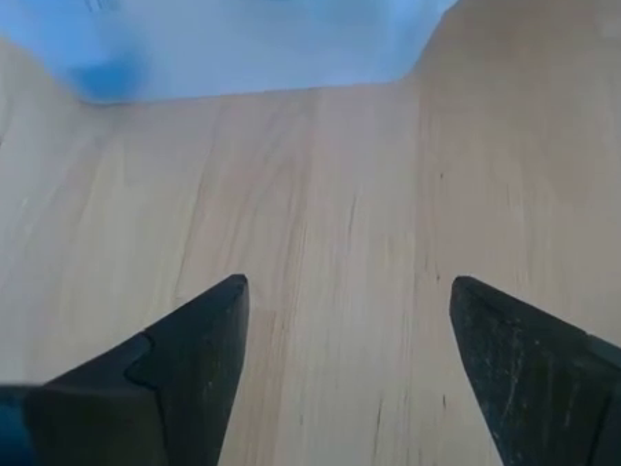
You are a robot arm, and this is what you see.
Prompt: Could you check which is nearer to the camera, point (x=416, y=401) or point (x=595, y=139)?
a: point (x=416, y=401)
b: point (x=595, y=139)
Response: a

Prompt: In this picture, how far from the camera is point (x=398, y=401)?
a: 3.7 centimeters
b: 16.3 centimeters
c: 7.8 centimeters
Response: b

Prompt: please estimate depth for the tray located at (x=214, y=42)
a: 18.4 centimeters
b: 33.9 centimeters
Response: a

